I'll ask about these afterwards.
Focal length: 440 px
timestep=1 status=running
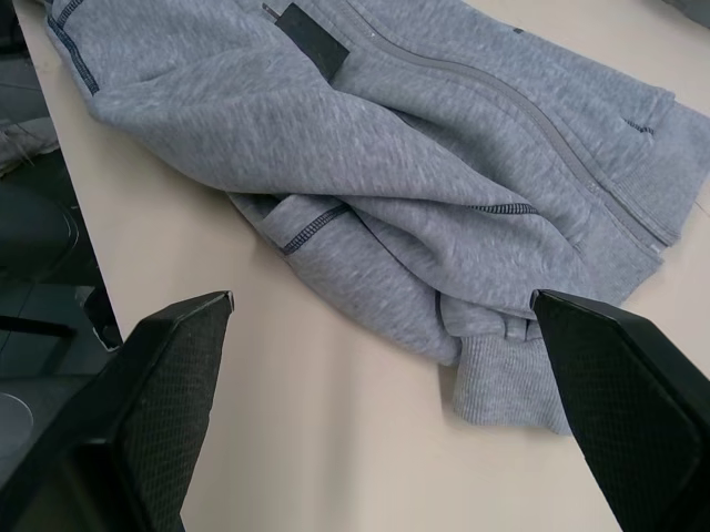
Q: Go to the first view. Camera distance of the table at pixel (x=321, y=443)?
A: 20.7 cm
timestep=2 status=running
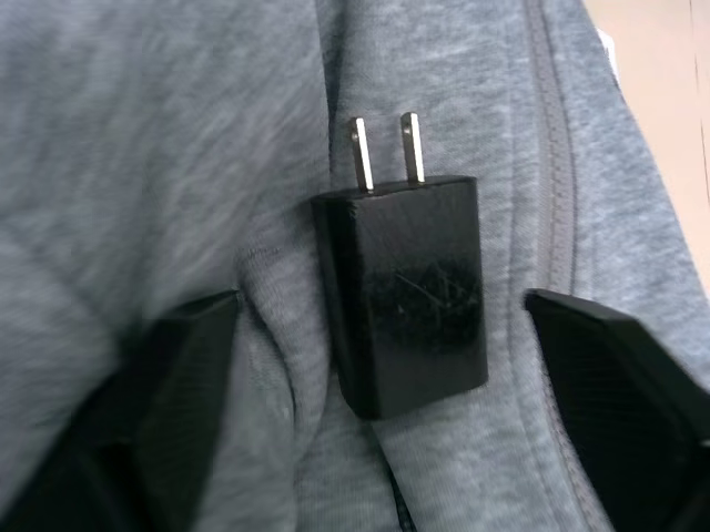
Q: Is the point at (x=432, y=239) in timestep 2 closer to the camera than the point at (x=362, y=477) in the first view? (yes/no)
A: yes
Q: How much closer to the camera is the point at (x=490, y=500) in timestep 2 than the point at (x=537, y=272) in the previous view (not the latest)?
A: 11.1 cm
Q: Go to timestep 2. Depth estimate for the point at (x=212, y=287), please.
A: 9.1 cm
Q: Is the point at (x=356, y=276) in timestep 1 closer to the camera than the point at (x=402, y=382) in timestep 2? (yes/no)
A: no
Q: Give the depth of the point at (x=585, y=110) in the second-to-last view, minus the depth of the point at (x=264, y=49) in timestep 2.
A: 16.1 cm
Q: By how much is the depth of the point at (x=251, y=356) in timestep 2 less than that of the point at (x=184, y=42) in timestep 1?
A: 12.7 cm
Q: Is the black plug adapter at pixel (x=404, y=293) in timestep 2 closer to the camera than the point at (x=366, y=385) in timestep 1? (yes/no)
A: yes
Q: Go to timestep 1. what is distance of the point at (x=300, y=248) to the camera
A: 20.4 cm
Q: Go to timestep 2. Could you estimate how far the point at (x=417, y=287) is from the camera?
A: 9.3 cm
